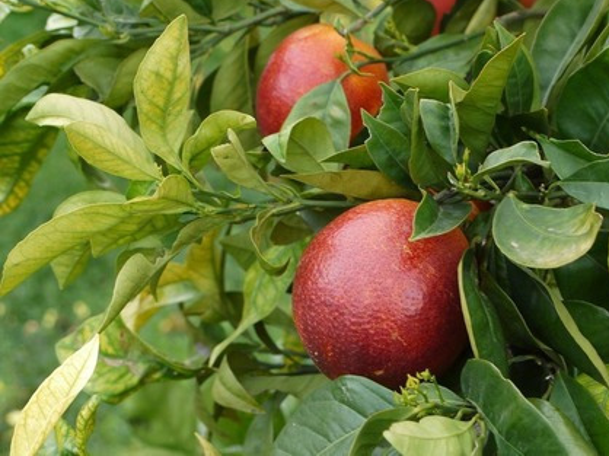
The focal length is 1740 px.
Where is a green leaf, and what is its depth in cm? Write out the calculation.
Location: (165, 92)
Edges: (160, 156), (177, 18)
Span in pixels = sqrt((177 - 160)^2 + (156 - 18)^2) = 139 px
True span ≈ 5.8 cm
Depth = focal length * true span / span in pixels = 1740 * 5.8 / 139 = 72.6 cm
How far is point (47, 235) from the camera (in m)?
0.705
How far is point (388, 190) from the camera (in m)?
0.748
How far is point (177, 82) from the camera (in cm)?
72.0
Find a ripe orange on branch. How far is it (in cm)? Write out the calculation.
Location: (379, 296)
Edges: (359, 206), (399, 383)
Span in pixels = sqrt((399 - 359)^2 + (383 - 206)^2) = 181 px
True span ≈ 7.5 cm
Depth = focal length * true span / span in pixels = 1740 * 7.5 / 181 = 72.1 cm
